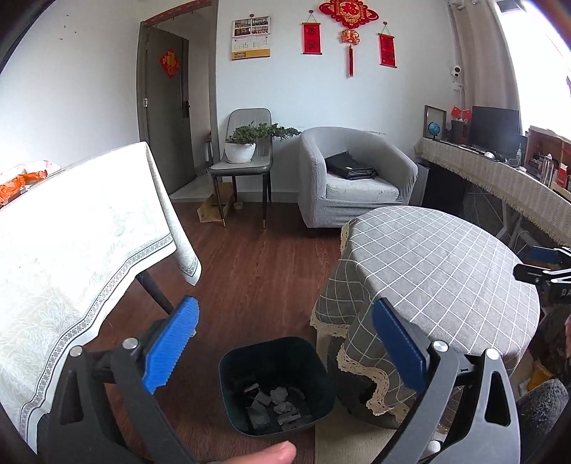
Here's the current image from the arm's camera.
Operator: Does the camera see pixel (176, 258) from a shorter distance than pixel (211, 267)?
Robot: Yes
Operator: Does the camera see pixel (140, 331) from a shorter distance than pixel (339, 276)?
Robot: No
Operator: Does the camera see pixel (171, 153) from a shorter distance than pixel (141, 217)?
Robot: No
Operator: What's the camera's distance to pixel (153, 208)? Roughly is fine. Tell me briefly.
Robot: Looking through the camera, pixel (153, 208) is about 45 cm away.
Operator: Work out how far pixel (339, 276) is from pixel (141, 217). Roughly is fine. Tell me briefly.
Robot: Pixel (141, 217) lies at a distance from pixel (339, 276) of about 44 cm.
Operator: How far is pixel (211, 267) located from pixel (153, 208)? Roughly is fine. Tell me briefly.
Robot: The segment joining pixel (211, 267) and pixel (153, 208) has a length of 75 cm.
